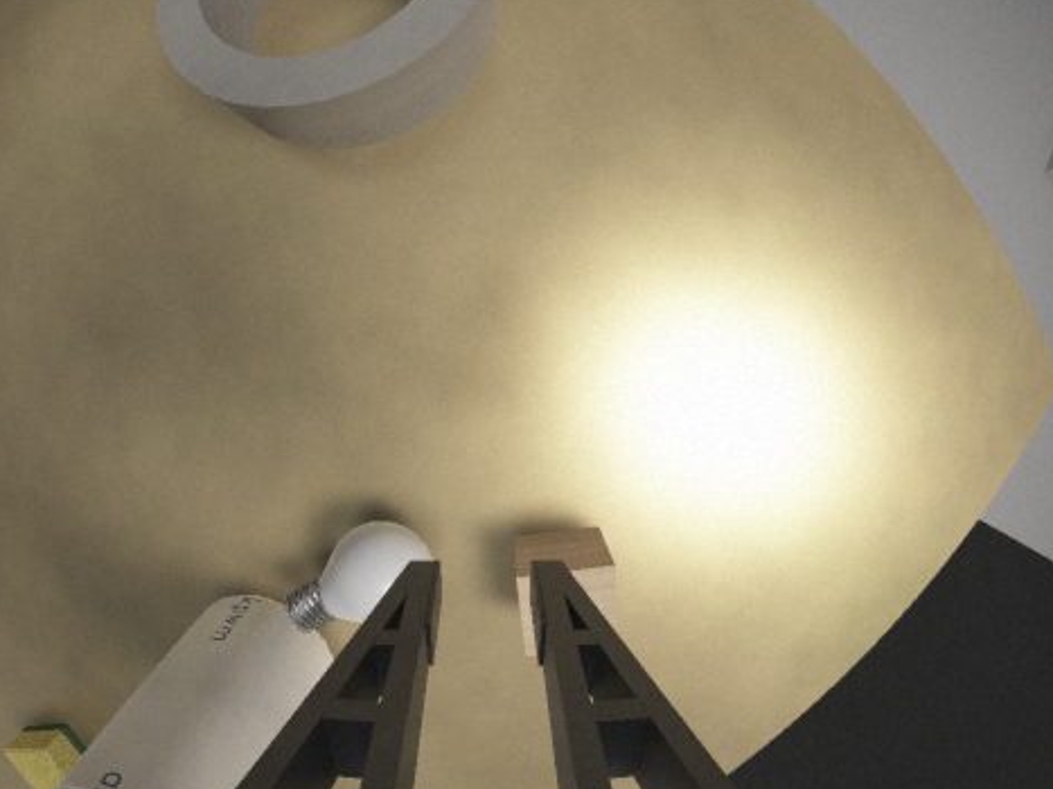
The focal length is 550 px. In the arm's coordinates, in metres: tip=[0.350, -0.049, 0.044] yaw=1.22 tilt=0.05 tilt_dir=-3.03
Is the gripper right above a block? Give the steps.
Block: pixel (580, 557)
Spot straight below the gripper: (492, 441)
Offset right in the image ≈ 0.029 m
Offset up in the image ≈ -0.034 m
Image right, in the arm's axes = (cos(yaw), sin(yaw)) = (cos(1.22), sin(1.22)) = (0.344, 0.939)
Image up, in the arm's axes = (-sin(yaw), cos(yaw)) = (-0.939, 0.344)
Move = offset right * image right + offset up * image up = 0.029 * (0.344, 0.939) + (-0.034) * (-0.939, 0.344) = (0.042, 0.016) m
Goal = tip + move = (0.350, -0.049) + (0.042, 0.016) = (0.392, -0.033) m
Distance to move = sqrt(0.042^2 + 0.016^2) = 0.045 m
Lined up (within 0.02 m)? 0.045 >= 0.02, so no
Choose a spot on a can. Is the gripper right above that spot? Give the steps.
Can: pixel (186, 742)
Spot straight below the gripper: (492, 441)
Offset right in the image ≈ -0.085 m
Offset up in the image ≈ -0.067 m
Image right, in the arm's axes = (cos(yaw), sin(yaw)) = (cos(1.22), sin(1.22)) = (0.344, 0.939)
Image up, in the arm's axes = (-sin(yaw), cos(yaw)) = (-0.939, 0.344)
Move = offset right * image right + offset up * image up = -0.085 * (0.344, 0.939) + (-0.067) * (-0.939, 0.344) = (0.034, -0.103) m
Goal = tip + move = (0.350, -0.049) + (0.034, -0.103) = (0.384, -0.152) m
Distance to move = sqrt(0.034^2 + (-0.103)^2) = 0.108 m
Lined up (within 0.02 m)? 0.108 >= 0.02, so no
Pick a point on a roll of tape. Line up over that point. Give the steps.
Roll of tape: pixel (361, 73)
Spot straight below the gripper: (492, 441)
Offset right in the image ≈ -0.034 m
Offset up in the image ≈ 0.111 m
Image right, in the arm's axes = (cos(yaw), sin(yaw)) = (cos(1.22), sin(1.22)) = (0.344, 0.939)
Image up, in the arm's axes = (-sin(yaw), cos(yaw)) = (-0.939, 0.344)
Move = offset right * image right + offset up * image up = -0.034 * (0.344, 0.939) + 0.111 * (-0.939, 0.344) = (-0.116, 0.006) m
Goal = tip + move = (0.350, -0.049) + (-0.116, 0.006) = (0.234, -0.043) m
Distance to move = sqrt((-0.116)^2 + 0.006^2) = 0.116 m
Already lined up (within 0.02 m)? 0.116 >= 0.02, so no
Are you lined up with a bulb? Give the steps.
Bulb: pixel (355, 575)
Spot straight below the gripper: (492, 441)
Offset right in the image ≈ -0.042 m
Offset up in the image ≈ -0.036 m
Image right, in the arm's axes = (cos(yaw), sin(yaw)) = (cos(1.22), sin(1.22)) = (0.344, 0.939)
Image up, in the arm's axes = (-sin(yaw), cos(yaw)) = (-0.939, 0.344)
Move = offset right * image right + offset up * image up = -0.042 * (0.344, 0.939) + (-0.036) * (-0.939, 0.344) = (0.019, -0.052) m
Goal = tip + move = (0.350, -0.049) + (0.019, -0.052) = (0.369, -0.101) m
Distance to move = sqrt(0.019^2 + (-0.052)^2) = 0.055 m
Lined up (within 0.02 m)? 0.055 >= 0.02, so no
